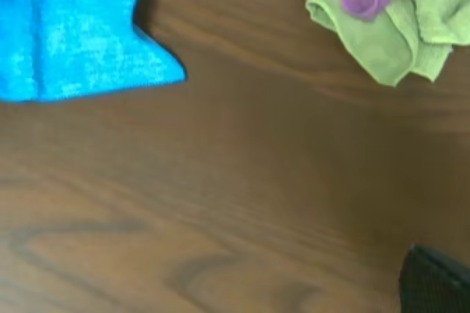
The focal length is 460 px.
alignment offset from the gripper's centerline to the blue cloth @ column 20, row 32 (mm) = left 146 / down 35
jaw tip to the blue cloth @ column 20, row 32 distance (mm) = 378
